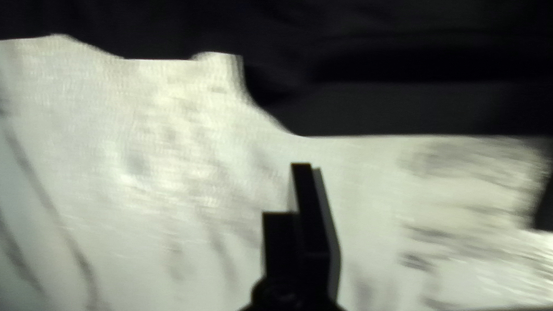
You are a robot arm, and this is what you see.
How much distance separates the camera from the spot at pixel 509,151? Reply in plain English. It's about 29.6 centimetres away.
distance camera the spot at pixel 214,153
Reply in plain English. Roughly 32.6 centimetres.
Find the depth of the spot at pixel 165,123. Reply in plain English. Maybe 32.2 centimetres.
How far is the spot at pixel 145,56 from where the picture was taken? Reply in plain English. I'd say 29.4 centimetres.
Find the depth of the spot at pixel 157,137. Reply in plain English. 32.7 centimetres from the camera.
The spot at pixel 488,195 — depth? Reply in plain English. That's 30.8 centimetres.
